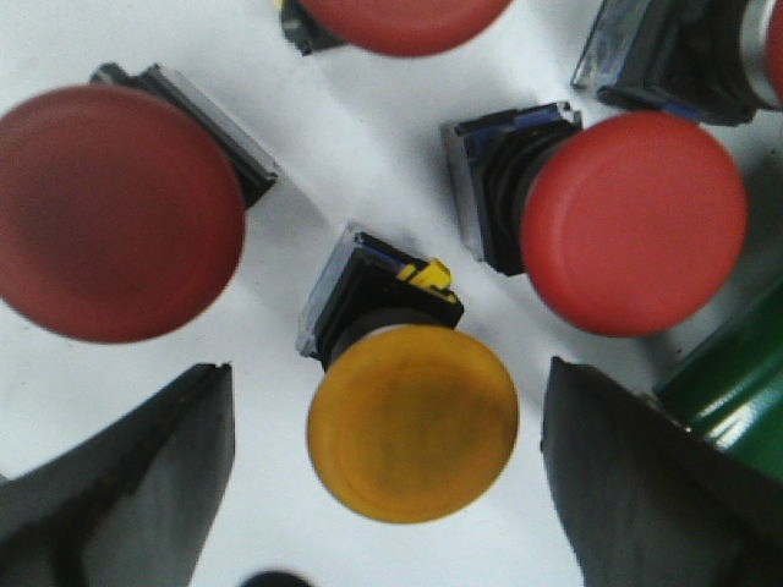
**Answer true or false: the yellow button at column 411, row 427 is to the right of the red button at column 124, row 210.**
true

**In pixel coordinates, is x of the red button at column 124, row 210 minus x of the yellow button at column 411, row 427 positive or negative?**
negative

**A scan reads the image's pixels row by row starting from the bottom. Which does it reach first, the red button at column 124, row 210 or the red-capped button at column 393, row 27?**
the red button

